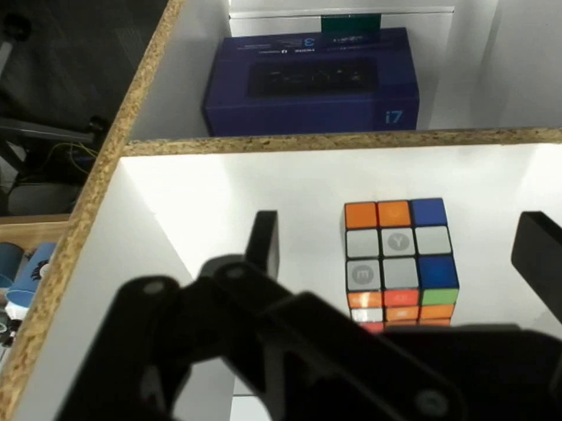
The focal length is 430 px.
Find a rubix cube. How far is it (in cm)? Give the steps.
Position in the image: (403, 279)
Opposite edges: (346, 268), (453, 261)
Size in pixels = √((453 - 346)² + (268 - 261)²) = 107 px
Physical size ≈ 5.4 cm
Depth = focal length · physical size / size in pixels = 430 · 5.4 / 107 = 21.7 cm
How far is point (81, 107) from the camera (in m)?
1.81
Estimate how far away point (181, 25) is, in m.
0.31
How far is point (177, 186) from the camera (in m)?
0.24
